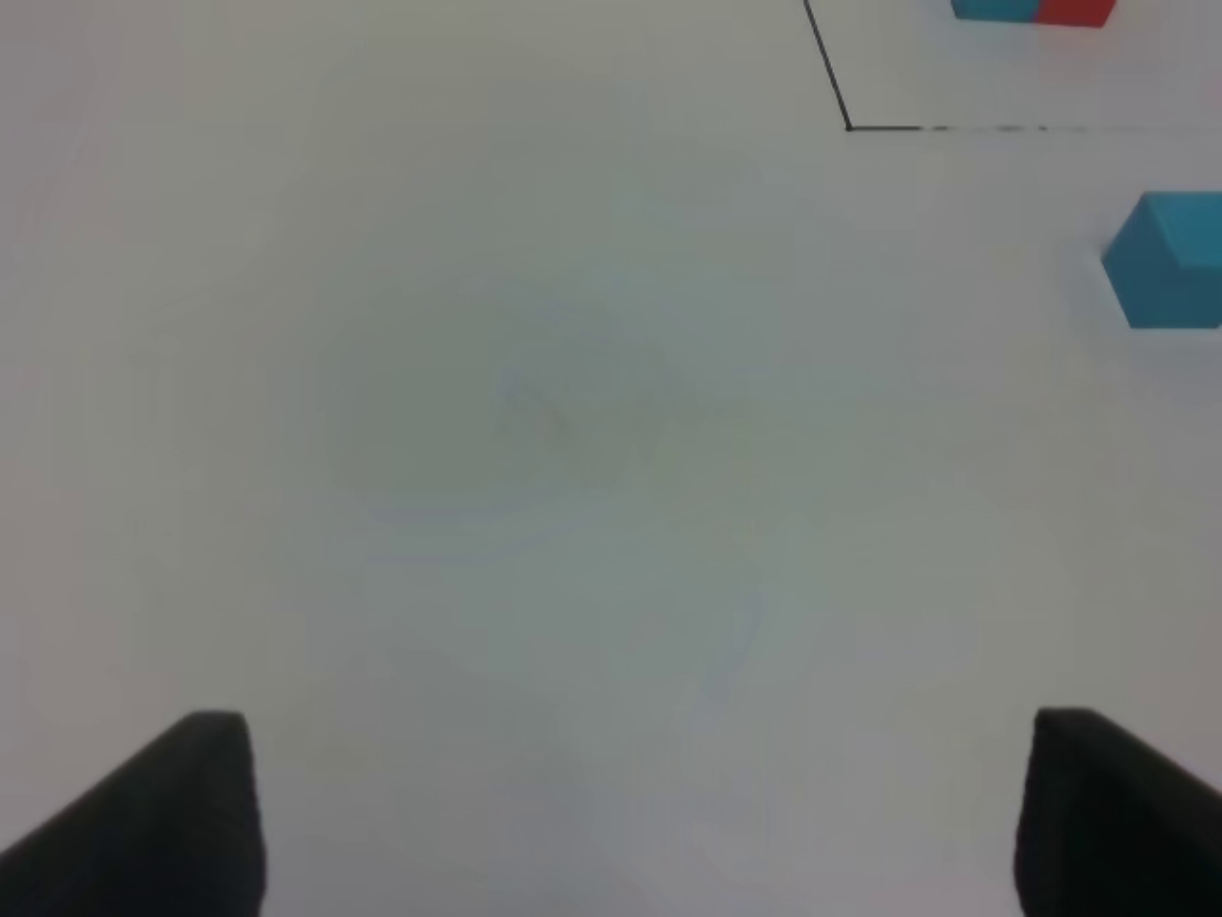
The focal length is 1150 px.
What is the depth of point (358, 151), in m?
0.49
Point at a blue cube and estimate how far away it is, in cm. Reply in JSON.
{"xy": [1165, 258], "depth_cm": 44.7}
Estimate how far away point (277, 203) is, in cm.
46.5
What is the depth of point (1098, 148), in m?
0.54
